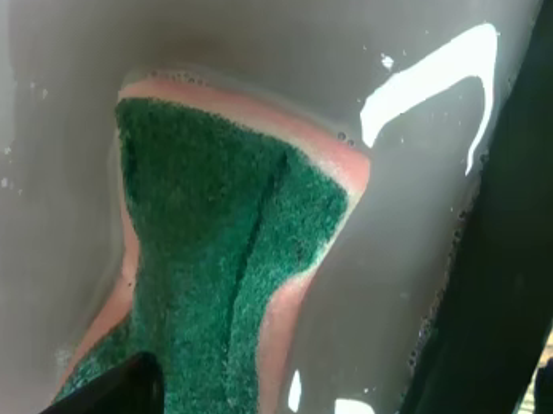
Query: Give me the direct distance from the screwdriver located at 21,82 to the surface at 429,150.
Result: This photo doesn't show any screwdriver.
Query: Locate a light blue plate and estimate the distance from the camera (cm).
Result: This photo doesn't show any light blue plate.
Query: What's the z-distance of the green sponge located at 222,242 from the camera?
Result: Approximately 10.3 cm.
